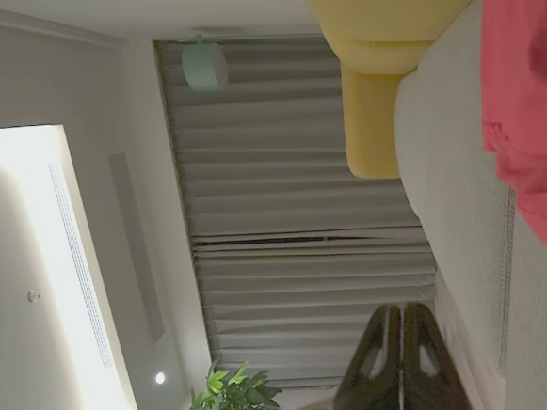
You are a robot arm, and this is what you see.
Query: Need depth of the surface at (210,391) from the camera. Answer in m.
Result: Close to 3.614 meters.
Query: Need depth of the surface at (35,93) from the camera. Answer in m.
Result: Roughly 3.058 meters.
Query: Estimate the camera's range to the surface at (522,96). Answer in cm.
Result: It's roughly 15.3 centimeters from the lens.
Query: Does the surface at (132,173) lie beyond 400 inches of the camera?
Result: No
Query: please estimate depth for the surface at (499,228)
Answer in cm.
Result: Estimated at 53.3 centimeters.
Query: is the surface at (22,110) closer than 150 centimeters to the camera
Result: No
